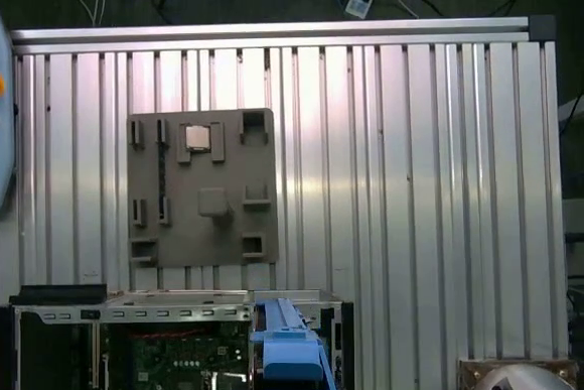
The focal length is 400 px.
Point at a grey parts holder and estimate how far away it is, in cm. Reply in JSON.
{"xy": [202, 191], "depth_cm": 42.4}
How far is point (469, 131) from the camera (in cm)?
57.3
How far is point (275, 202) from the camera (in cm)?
56.2
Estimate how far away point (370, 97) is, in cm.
57.6
